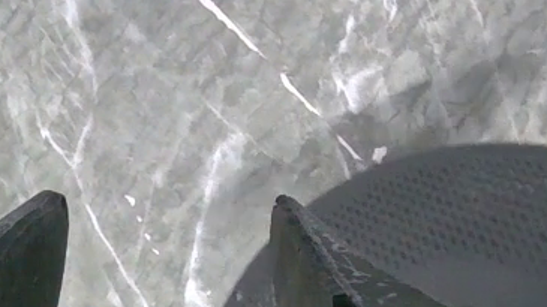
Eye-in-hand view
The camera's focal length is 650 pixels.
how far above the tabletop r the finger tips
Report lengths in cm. ~18.1 cm
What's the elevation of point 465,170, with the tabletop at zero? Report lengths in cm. ~6.5 cm
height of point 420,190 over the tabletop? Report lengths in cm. ~6.6 cm
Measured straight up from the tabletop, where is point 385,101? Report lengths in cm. ~0.0 cm
